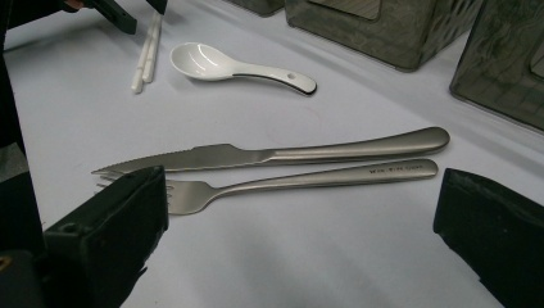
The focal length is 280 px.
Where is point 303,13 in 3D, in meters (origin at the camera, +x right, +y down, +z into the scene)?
(0.030, -0.134, 0.265)

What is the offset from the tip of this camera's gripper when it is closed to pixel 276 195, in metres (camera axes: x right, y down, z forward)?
(-0.006, 0.018, 0.051)

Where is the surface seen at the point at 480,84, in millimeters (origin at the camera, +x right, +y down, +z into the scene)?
(132, -44, 174)

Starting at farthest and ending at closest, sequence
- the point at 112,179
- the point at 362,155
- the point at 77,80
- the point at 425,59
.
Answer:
1. the point at 77,80
2. the point at 425,59
3. the point at 112,179
4. the point at 362,155

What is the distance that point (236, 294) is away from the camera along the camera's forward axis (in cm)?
13.2

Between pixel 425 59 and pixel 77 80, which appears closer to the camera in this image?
pixel 425 59

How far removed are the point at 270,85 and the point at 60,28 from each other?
36.3cm

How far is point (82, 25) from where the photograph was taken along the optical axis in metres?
0.392

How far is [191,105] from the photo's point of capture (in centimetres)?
23.1

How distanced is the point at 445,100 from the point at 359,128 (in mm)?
64

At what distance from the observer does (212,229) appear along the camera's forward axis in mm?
156

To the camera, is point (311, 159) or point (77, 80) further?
point (77, 80)

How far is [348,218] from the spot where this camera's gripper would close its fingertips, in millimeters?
54

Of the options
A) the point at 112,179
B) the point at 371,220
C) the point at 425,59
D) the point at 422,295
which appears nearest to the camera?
the point at 422,295

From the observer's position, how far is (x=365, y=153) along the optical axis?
168 mm

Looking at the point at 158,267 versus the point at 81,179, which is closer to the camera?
the point at 158,267

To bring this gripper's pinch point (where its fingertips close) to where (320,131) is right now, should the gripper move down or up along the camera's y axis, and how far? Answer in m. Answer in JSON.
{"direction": "up", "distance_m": 0.022}

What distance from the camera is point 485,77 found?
170mm

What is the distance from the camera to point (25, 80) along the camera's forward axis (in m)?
0.312

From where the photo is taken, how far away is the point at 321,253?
138 mm

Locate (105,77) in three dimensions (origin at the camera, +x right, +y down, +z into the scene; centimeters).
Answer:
(-17.1, -7.9, 28.5)

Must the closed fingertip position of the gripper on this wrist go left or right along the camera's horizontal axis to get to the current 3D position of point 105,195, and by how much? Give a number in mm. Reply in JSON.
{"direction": "left", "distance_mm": 47}

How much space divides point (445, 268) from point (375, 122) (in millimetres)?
96

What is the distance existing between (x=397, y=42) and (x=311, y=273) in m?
0.174

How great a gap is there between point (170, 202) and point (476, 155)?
181 mm

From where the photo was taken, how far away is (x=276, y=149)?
0.181 meters

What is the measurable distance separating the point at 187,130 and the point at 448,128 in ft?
0.587
